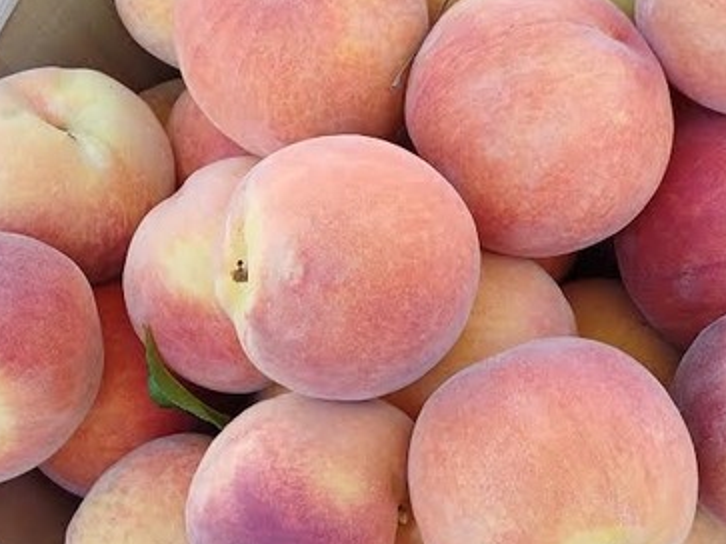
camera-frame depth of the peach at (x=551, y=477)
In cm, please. 42.5 cm
